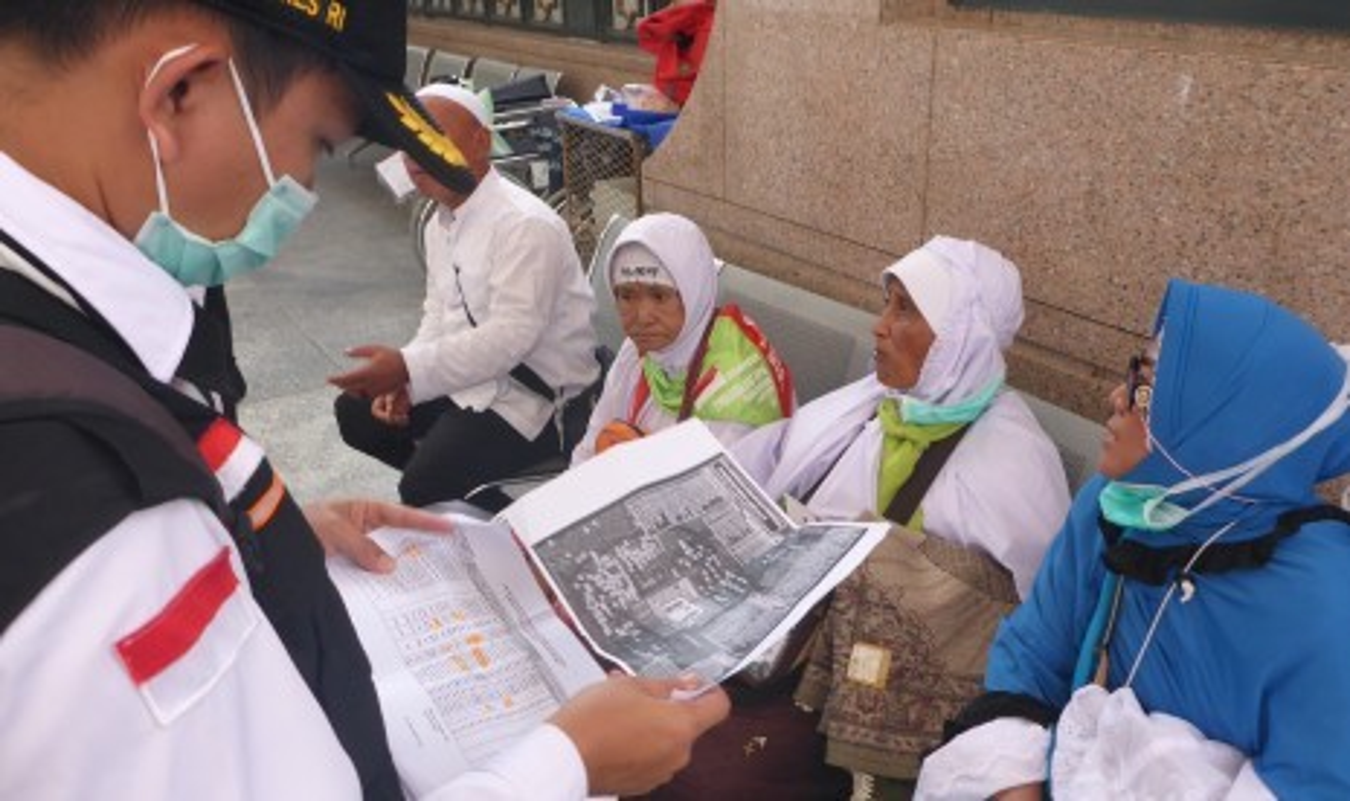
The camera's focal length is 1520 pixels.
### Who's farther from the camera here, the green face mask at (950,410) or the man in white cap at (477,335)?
man in white cap

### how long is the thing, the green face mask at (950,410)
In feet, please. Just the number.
0.6

